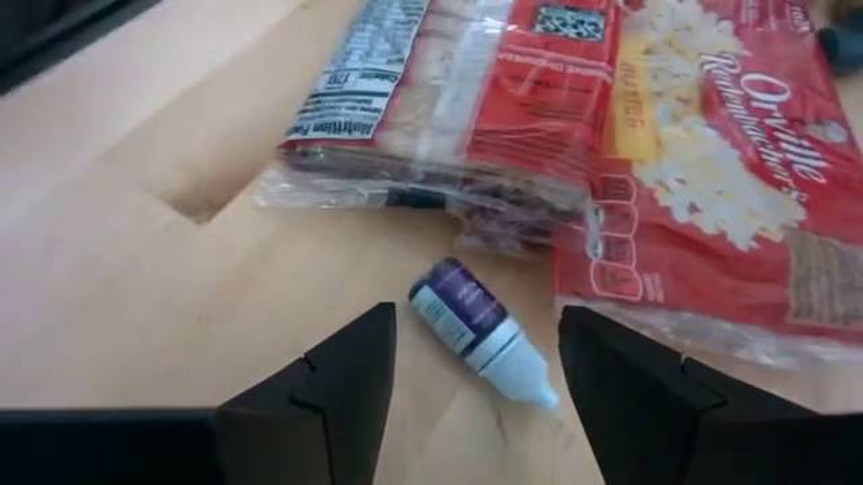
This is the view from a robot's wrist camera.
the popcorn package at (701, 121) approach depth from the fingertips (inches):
2.1
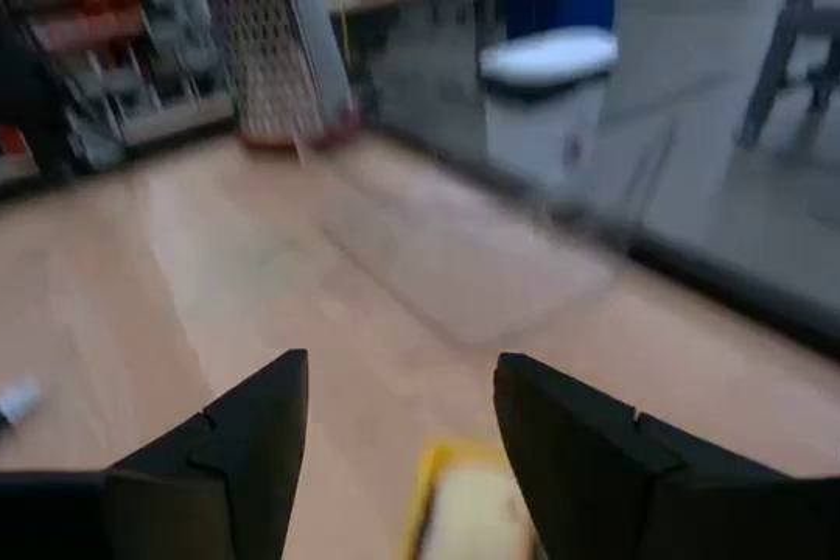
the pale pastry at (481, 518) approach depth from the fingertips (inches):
1.9
